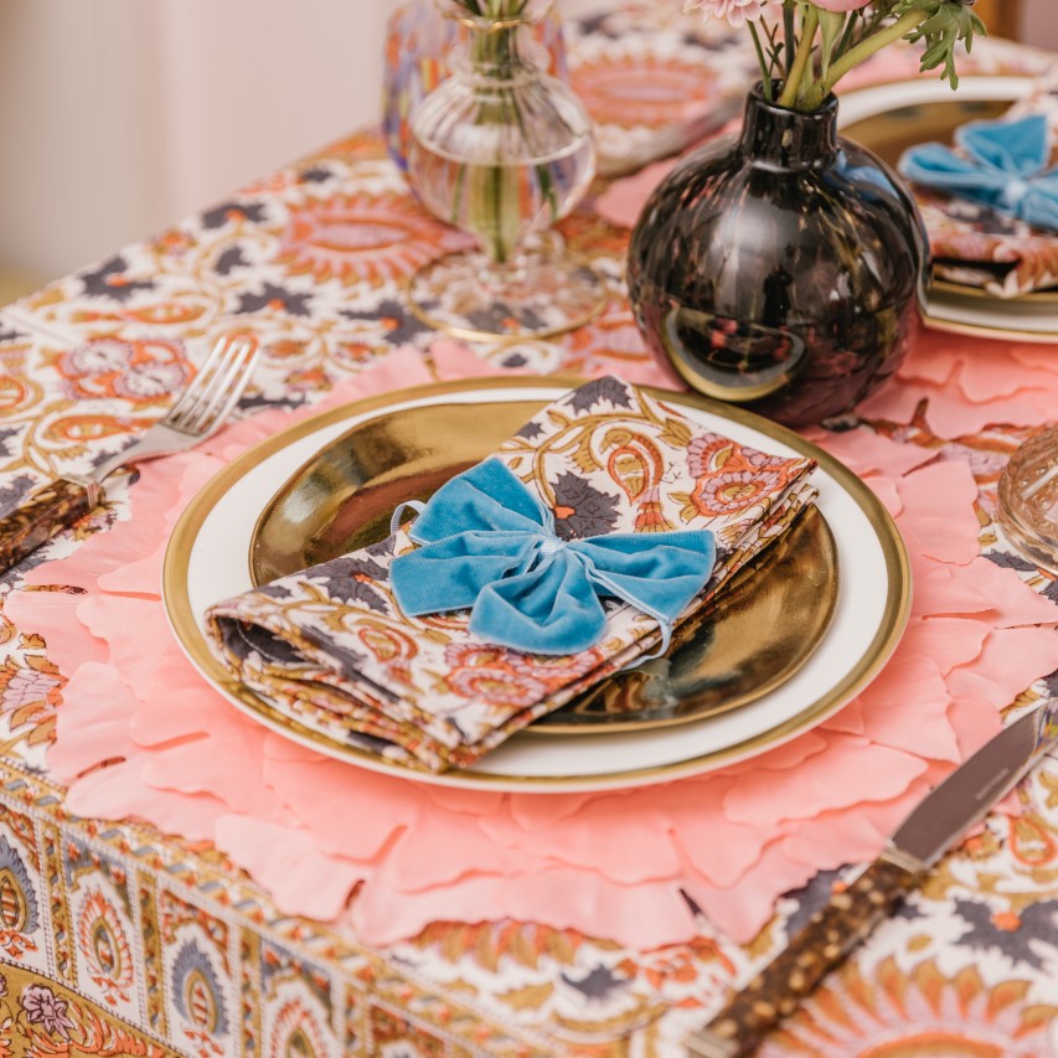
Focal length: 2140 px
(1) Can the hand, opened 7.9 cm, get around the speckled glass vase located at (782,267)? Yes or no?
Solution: no
